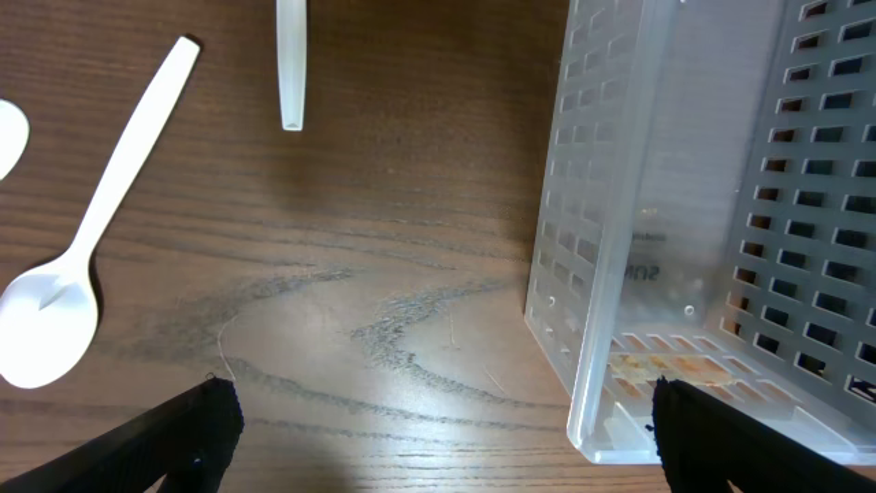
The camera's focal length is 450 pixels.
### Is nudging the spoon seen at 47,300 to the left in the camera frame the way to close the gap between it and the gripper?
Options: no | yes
no

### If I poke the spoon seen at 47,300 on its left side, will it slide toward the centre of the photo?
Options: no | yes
yes

